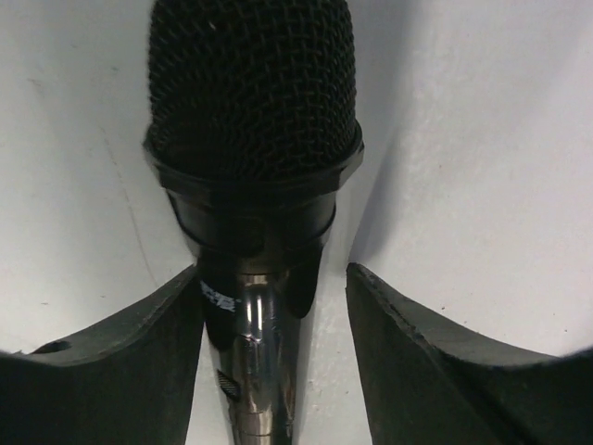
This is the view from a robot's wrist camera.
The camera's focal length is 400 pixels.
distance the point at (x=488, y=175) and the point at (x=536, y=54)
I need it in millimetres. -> roughly 37 mm
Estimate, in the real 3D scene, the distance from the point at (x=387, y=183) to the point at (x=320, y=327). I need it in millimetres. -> Somewhere around 75 mm.
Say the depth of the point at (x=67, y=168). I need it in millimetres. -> That's 126 mm.
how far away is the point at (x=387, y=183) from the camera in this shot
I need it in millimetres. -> I'd estimate 132 mm.
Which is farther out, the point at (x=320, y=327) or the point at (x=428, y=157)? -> The point at (x=320, y=327) is further away.
